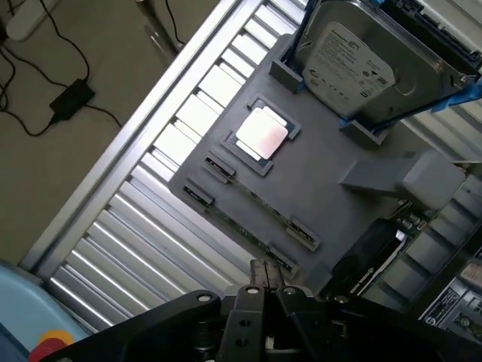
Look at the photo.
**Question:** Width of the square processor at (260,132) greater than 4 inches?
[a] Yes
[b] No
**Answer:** [b] No

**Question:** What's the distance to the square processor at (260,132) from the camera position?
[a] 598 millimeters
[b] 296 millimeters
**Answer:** [b] 296 millimeters

